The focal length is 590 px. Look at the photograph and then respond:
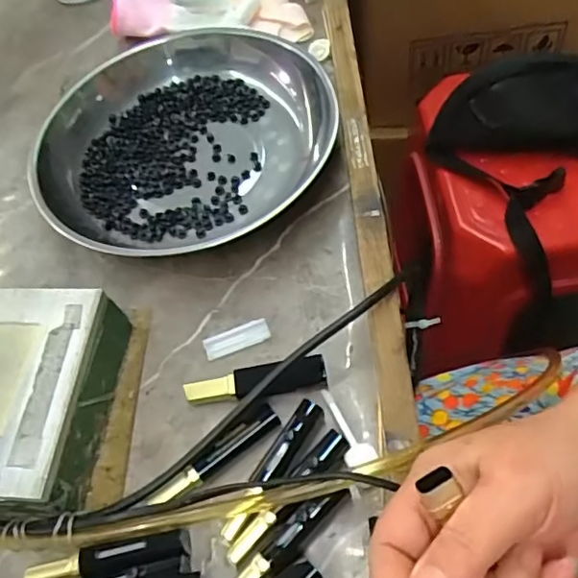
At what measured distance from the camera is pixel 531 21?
2.441 ft

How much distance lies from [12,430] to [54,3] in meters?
0.497

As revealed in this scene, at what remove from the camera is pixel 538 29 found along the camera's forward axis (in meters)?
0.754

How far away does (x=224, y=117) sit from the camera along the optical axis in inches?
18.99

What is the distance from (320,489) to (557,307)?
0.457 metres

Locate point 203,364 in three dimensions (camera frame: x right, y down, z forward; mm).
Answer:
(-54, 47, 365)

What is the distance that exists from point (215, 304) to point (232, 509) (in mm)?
142

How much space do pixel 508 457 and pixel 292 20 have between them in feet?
1.408

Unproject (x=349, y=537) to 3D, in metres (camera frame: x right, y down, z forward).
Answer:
(0.031, 0.127, 0.299)

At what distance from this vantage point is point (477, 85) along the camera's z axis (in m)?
0.604

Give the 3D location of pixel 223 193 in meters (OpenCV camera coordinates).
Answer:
(-0.049, -0.071, 0.436)

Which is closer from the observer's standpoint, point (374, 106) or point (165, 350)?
point (165, 350)

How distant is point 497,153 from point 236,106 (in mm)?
310

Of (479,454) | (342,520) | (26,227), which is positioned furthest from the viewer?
(26,227)

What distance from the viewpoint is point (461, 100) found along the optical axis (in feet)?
2.009

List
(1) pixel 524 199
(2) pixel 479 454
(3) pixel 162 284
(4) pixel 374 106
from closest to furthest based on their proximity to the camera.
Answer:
(2) pixel 479 454 → (3) pixel 162 284 → (1) pixel 524 199 → (4) pixel 374 106

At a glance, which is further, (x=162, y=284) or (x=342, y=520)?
(x=162, y=284)

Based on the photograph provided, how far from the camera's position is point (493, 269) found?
607 mm

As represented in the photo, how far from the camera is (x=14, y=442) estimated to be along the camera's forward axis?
0.996ft

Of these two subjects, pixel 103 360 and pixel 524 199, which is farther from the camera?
pixel 524 199

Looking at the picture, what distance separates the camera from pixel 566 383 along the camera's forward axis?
1.213 feet

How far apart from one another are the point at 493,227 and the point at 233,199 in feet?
0.988

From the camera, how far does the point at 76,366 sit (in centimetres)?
32.5
